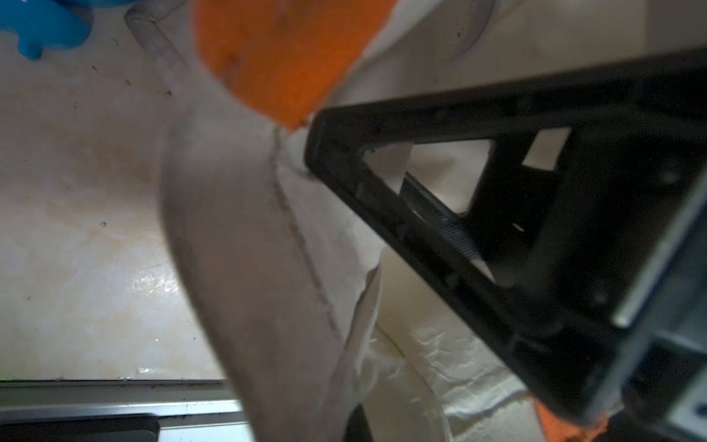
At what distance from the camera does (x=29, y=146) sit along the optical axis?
0.456 ft

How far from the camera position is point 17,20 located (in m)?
0.120

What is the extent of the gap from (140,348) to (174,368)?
26 mm

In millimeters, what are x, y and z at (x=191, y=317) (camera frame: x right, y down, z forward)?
(-107, 59, 188)

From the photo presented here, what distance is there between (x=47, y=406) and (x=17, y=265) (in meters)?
0.080

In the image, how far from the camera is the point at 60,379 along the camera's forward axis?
0.163 meters

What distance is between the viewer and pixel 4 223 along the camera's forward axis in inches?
5.51

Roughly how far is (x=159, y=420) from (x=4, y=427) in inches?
3.08

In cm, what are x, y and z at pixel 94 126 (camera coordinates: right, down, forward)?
(-13.9, -4.7, 14.9)

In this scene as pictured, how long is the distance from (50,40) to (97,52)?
0.061 feet

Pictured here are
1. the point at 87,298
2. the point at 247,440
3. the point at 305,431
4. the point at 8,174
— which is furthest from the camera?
the point at 247,440

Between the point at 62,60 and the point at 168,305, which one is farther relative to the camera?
the point at 168,305

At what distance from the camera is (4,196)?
0.138 metres

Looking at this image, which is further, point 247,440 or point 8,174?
point 247,440

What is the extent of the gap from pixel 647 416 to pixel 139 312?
0.222 meters

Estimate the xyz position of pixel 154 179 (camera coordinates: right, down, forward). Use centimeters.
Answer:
(-11.7, -2.3, 16.5)

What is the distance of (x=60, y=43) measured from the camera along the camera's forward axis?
13.0 cm

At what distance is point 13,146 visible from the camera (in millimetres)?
136

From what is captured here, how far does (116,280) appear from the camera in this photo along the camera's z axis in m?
0.166

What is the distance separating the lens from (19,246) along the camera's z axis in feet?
0.473

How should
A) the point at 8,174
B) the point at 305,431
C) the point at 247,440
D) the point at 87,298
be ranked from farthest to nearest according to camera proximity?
the point at 247,440 > the point at 87,298 > the point at 8,174 > the point at 305,431

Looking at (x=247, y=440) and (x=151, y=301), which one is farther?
(x=247, y=440)
